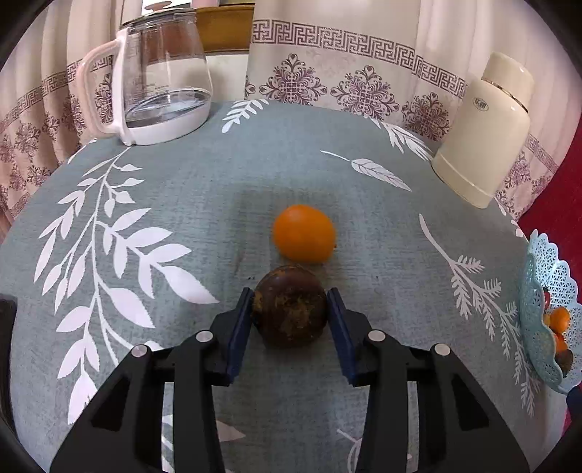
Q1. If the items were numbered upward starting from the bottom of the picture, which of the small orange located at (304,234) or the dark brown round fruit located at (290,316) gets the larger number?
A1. the small orange

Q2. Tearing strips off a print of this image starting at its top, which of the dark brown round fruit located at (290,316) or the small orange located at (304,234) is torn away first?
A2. the small orange

